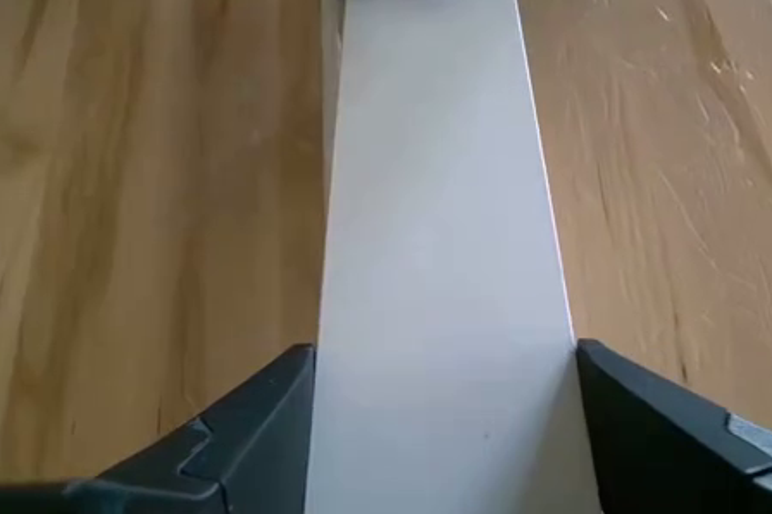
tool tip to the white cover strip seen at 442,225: 3 cm
